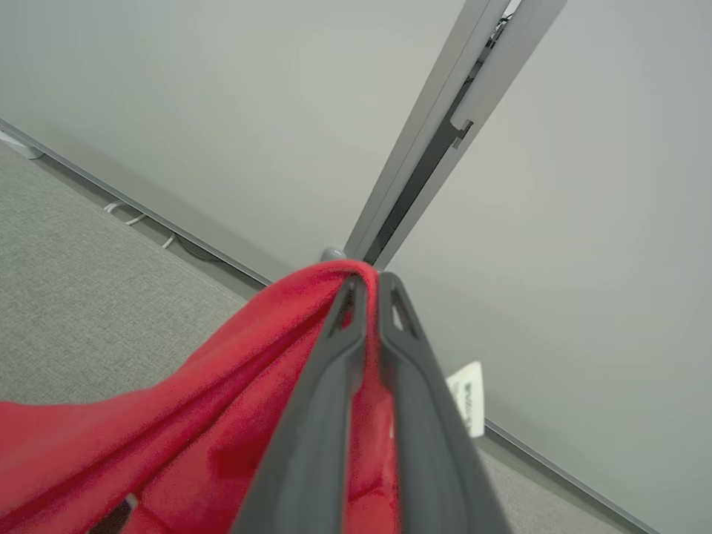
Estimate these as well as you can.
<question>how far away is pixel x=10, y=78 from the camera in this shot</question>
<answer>approximately 59.6 centimeters</answer>
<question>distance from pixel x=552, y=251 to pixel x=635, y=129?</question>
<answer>approximately 15.4 centimeters</answer>
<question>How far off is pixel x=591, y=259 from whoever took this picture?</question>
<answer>approximately 41.0 centimeters</answer>
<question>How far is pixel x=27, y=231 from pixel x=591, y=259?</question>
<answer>approximately 55.5 centimeters</answer>
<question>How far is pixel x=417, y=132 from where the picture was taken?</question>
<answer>approximately 41.1 centimeters</answer>
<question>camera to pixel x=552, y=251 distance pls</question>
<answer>approximately 42.4 centimeters</answer>
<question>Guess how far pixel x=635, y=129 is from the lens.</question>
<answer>approximately 32.2 centimeters</answer>
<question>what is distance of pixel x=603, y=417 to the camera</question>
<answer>approximately 54.1 centimeters</answer>
